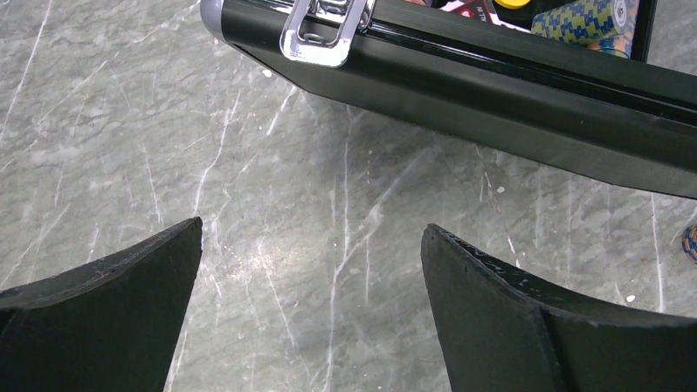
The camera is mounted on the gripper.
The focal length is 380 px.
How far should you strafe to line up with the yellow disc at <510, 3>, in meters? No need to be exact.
It comes to 0.19 m to the right.

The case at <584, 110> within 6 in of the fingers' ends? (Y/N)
Y

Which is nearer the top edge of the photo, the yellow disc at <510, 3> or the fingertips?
The yellow disc at <510, 3> is closer to the top edge than the fingertips.

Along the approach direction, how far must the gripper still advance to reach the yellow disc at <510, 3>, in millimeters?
About 307 mm.

